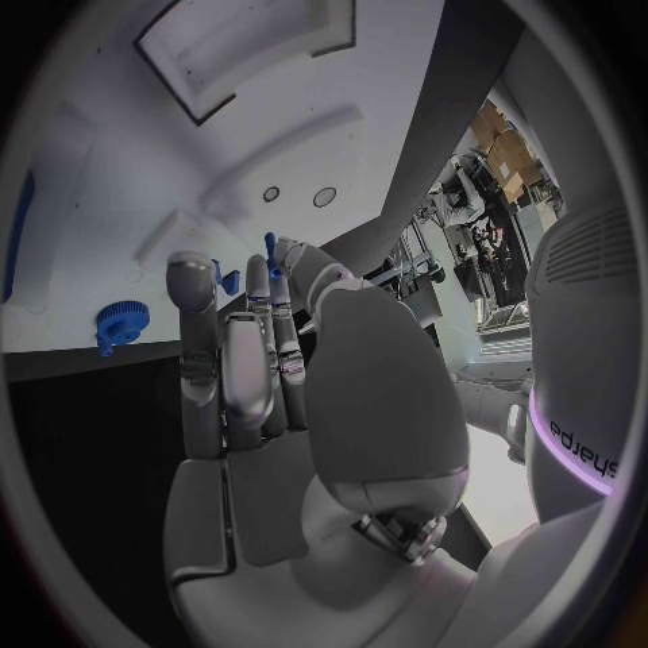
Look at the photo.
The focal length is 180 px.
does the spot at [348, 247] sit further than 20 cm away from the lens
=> yes
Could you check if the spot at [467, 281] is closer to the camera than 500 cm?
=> yes
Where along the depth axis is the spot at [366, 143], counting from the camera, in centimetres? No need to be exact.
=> The spot at [366, 143] has a depth from the camera of 11 cm.
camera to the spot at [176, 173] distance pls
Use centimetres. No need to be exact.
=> The spot at [176, 173] lies at roughly 7 cm from the camera.
